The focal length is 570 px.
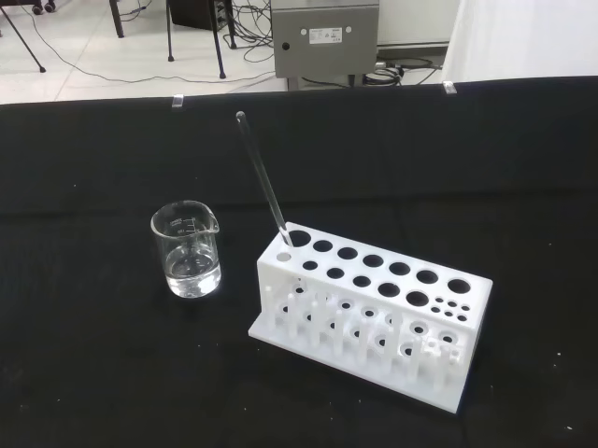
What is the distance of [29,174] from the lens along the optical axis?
0.881 m

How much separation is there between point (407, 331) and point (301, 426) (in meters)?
0.136

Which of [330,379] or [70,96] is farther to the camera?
[70,96]

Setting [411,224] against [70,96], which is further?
[70,96]

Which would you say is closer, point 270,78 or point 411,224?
point 411,224

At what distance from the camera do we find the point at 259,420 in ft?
1.811

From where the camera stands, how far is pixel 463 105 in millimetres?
1014

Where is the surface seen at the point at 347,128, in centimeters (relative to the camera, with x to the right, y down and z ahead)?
(7.7, -16.4, 96.5)

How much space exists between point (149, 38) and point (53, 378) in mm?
2819

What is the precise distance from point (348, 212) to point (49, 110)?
0.599 metres

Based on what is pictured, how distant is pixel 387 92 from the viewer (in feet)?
3.470

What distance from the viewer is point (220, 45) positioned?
3020 mm

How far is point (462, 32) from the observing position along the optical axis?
4.375ft

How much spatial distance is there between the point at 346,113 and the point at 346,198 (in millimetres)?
245

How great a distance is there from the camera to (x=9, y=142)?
95.4cm

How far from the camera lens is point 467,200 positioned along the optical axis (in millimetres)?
807

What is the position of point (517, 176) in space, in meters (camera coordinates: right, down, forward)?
(0.317, -0.071, 0.847)

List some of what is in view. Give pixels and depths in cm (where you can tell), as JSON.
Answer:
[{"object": "small clear glass beaker", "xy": [187, 248]}, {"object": "white plastic test tube rack", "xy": [368, 313], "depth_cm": 57.1}]
